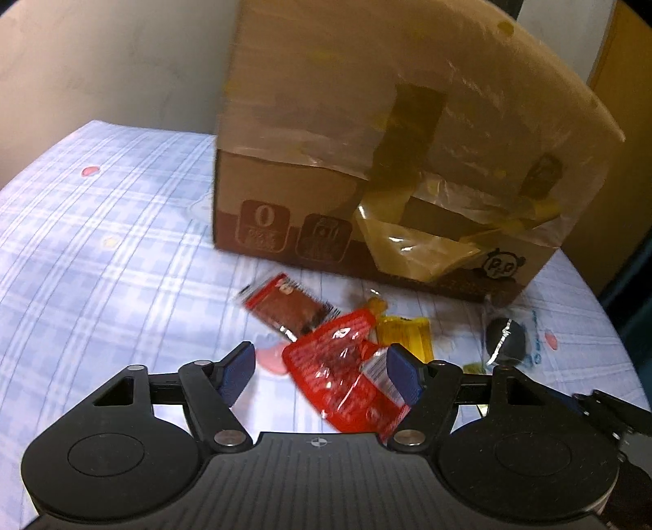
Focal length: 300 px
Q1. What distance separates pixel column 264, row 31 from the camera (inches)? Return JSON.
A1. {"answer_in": 4.6}

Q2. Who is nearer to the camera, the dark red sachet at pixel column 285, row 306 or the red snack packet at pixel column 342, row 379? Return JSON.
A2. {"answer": "red snack packet"}

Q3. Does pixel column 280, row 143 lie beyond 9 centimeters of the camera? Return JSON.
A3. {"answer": true}

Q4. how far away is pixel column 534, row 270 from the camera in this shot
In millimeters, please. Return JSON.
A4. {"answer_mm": 240}

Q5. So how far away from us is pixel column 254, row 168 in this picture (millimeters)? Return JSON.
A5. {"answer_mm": 176}

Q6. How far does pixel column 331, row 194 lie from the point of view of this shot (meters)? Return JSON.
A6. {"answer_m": 0.190}

